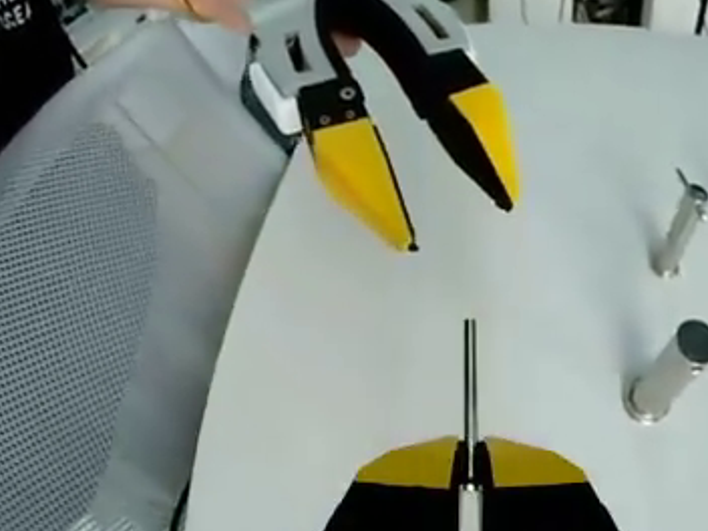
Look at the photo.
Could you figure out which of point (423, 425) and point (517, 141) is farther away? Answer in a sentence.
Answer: Point (517, 141) is the farther one.
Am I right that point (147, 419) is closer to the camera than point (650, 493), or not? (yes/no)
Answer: No.
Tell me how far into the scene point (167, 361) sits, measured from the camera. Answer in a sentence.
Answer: I'd estimate 278 millimetres.
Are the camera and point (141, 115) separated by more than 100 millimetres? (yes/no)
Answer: Yes.
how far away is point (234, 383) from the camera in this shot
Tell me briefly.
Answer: Depth: 229 millimetres.
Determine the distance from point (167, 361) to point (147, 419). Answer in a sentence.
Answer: I get 45 millimetres.
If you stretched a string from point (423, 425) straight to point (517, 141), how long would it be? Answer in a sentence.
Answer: They're about 223 millimetres apart.
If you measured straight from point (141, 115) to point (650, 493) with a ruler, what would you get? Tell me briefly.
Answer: Around 374 millimetres, point to point.
